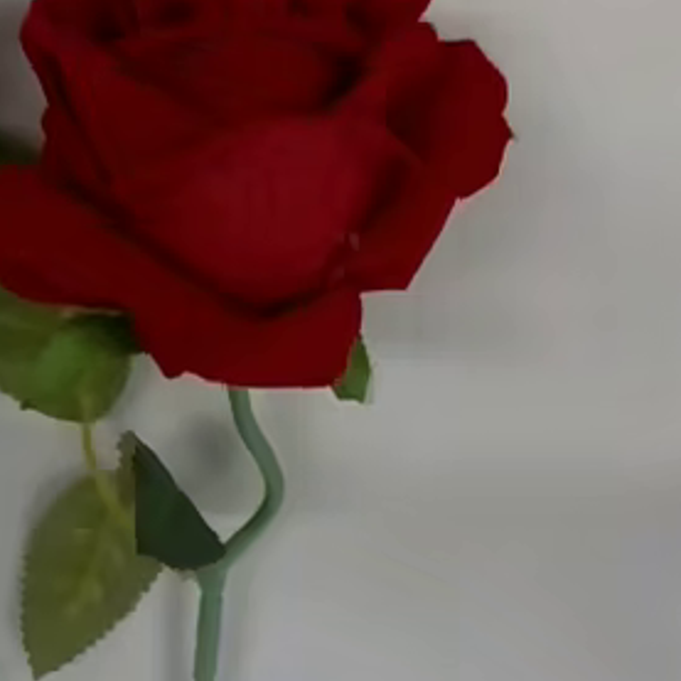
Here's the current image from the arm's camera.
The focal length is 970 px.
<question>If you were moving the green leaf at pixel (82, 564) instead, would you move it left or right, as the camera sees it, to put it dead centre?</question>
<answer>right</answer>
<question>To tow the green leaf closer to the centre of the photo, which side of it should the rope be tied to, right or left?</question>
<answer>right</answer>
